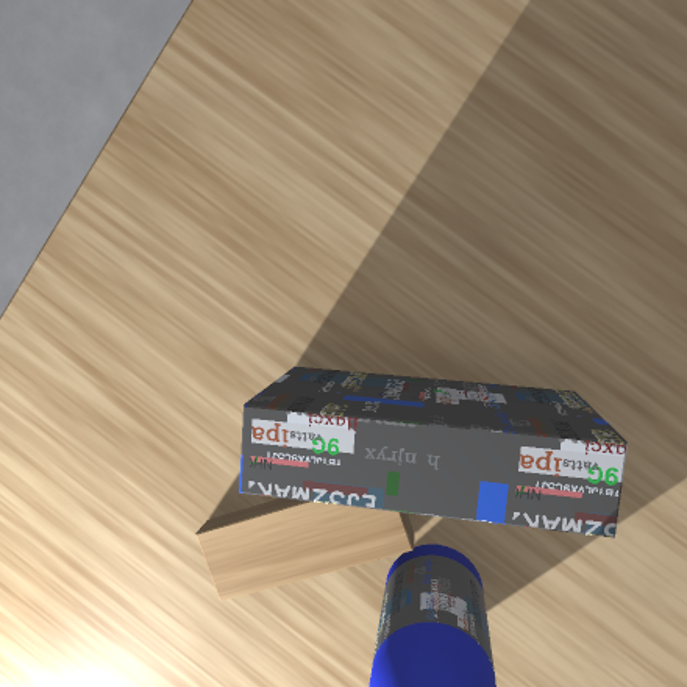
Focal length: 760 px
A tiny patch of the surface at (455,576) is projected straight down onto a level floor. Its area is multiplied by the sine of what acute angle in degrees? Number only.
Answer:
0
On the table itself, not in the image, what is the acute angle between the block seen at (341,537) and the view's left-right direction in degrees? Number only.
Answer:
19
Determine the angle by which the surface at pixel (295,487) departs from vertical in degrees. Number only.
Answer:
90
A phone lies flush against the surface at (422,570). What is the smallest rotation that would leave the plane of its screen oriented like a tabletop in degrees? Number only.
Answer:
90
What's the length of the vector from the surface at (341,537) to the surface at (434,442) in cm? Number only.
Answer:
12
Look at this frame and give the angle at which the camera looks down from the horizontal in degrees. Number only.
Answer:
81
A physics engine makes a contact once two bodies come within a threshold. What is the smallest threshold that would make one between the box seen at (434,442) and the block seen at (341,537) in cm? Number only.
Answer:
1
